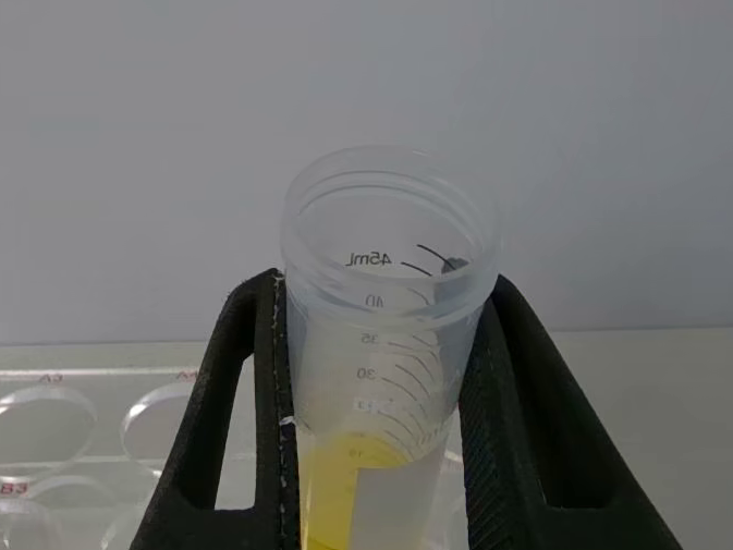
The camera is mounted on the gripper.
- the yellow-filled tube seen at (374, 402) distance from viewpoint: 11 cm
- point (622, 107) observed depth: 27 cm
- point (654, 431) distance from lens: 28 cm
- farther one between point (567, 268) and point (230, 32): point (567, 268)
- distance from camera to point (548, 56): 26 cm
